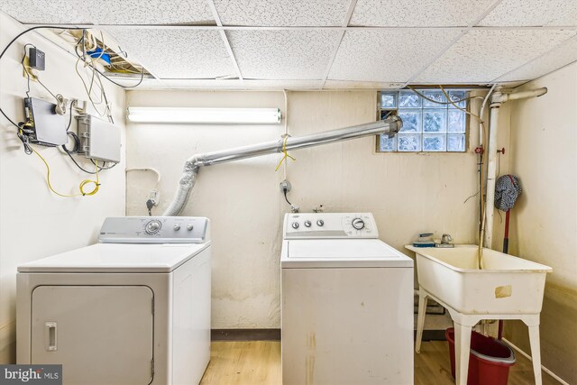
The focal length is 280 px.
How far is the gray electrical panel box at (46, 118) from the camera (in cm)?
144.4
